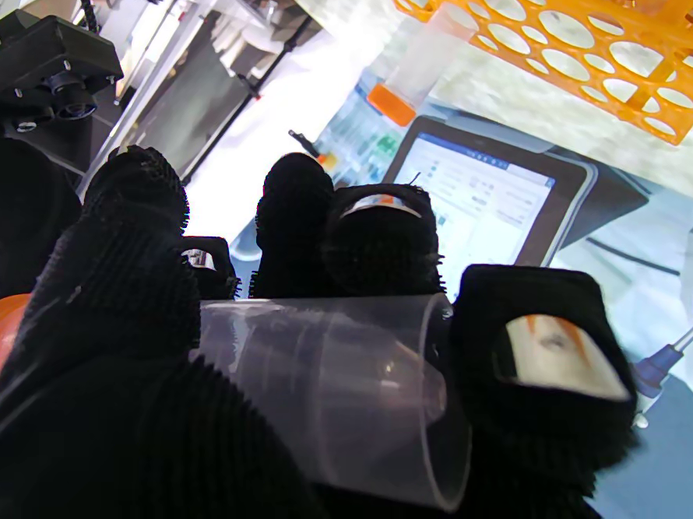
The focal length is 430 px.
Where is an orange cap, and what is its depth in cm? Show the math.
Position in the image: (383, 99)
Endpoints: (372, 90), (411, 121)
Span in pixels = sqrt((411 - 372)^2 + (121 - 90)^2) = 50 px
True span ≈ 3.4 cm
Depth = focal length * true span / span in pixels = 430 * 3.4 / 50 = 29.2 cm
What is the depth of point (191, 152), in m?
1.663
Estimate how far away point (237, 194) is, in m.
1.238
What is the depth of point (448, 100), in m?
0.704
